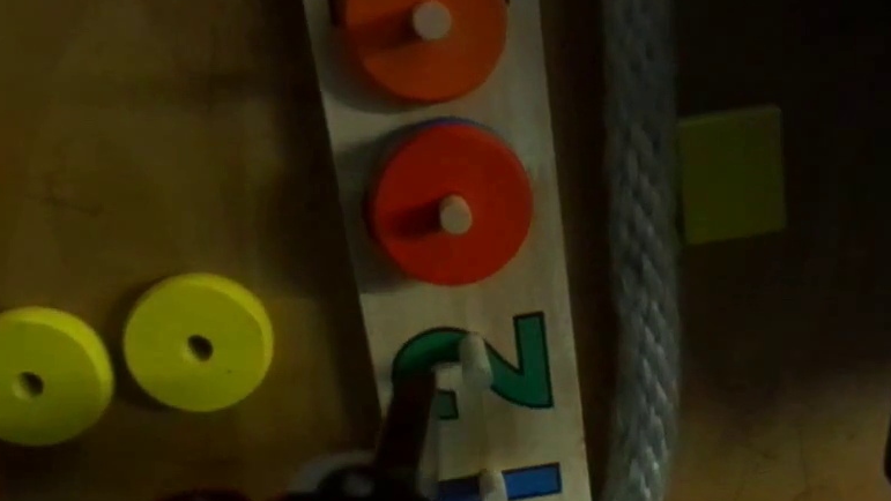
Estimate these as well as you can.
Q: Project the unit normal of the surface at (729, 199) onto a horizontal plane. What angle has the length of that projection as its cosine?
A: 84°
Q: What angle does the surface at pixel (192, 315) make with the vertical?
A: 87°
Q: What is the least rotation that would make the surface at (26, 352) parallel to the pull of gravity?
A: 88°
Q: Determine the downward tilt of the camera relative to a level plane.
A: 73°
